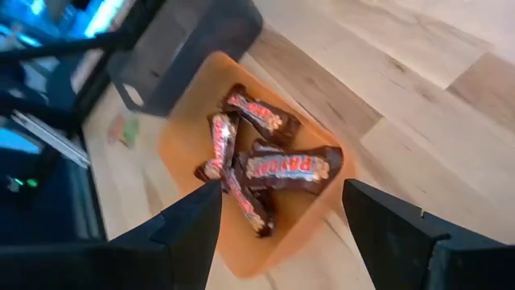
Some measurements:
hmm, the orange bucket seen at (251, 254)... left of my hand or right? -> left
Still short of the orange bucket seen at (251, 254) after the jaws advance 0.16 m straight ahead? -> no
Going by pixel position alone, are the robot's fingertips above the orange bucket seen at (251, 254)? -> yes
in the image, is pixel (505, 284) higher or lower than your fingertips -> lower
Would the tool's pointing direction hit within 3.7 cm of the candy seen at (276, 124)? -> yes
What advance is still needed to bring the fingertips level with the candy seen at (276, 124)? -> about 15.6 cm
